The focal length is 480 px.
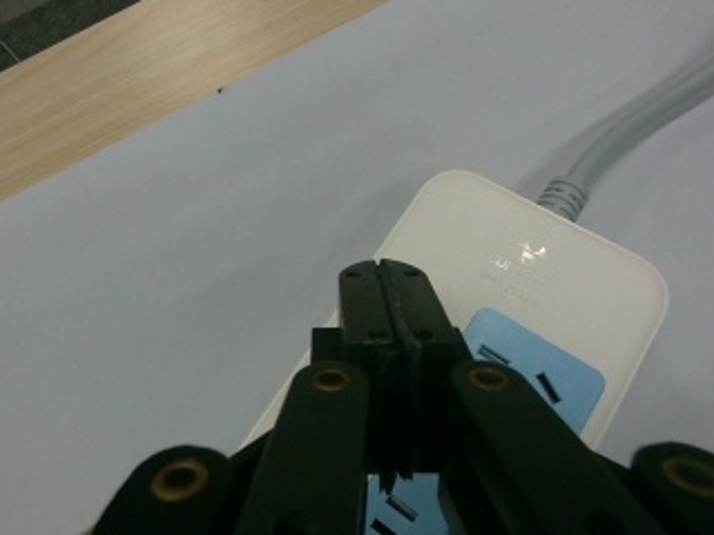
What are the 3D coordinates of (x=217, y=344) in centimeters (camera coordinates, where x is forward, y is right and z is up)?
(16.1, -4.7, -2.6)

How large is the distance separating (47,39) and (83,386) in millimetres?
1473

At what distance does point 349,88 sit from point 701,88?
0.127 m

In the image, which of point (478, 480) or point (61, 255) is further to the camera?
point (61, 255)

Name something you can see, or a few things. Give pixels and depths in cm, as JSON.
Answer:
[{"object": "strip", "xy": [545, 268], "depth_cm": 12.9}]

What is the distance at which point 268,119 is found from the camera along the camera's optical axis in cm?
19.1

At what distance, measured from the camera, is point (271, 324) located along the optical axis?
0.531 feet

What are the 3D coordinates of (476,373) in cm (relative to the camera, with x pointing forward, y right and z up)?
(7.4, 1.8, -1.6)

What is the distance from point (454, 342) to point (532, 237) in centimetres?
6.4

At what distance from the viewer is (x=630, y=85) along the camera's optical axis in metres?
0.181

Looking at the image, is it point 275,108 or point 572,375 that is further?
point 275,108

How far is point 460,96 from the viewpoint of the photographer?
0.610 ft

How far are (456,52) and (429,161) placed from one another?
5.2cm

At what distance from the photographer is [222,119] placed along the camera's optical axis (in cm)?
19.3

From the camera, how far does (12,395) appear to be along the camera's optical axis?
0.161m

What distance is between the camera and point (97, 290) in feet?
0.564

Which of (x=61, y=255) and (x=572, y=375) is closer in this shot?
(x=572, y=375)

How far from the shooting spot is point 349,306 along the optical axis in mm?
90
